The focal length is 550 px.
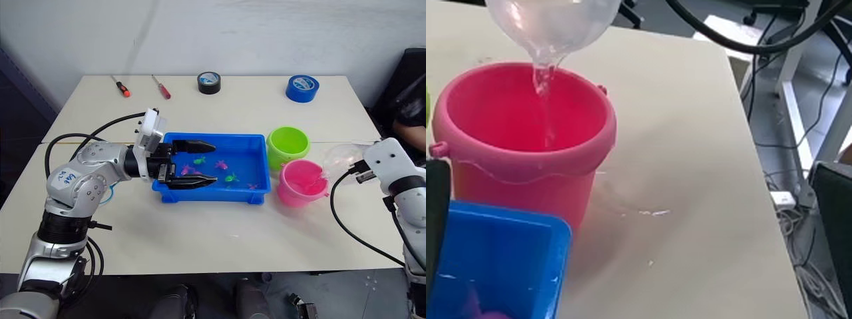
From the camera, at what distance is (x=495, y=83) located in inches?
14.12

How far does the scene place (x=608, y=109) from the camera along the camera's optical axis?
33.2 cm

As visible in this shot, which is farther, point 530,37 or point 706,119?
point 706,119

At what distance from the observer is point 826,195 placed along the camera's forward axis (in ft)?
0.331

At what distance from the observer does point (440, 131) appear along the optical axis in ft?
1.003

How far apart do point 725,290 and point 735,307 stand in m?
0.014

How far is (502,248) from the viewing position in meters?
0.278

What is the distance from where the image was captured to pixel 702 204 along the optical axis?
43.9 centimetres

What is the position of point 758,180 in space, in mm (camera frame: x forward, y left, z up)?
(477, -102, -17)

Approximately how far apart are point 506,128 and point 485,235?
11.9 cm

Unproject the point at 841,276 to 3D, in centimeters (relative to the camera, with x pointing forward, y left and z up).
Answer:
(9.5, -3.4, -2.0)

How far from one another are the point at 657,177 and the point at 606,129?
0.476 feet

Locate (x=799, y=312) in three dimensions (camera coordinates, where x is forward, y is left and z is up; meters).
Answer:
(0.369, -0.105, -0.101)

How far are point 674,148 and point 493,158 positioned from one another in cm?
22.7

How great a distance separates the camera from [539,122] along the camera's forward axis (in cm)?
37.9

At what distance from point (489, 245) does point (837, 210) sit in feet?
0.704

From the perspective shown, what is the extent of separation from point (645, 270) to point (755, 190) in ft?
0.457

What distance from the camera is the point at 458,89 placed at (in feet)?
1.107

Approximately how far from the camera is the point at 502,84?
361 mm
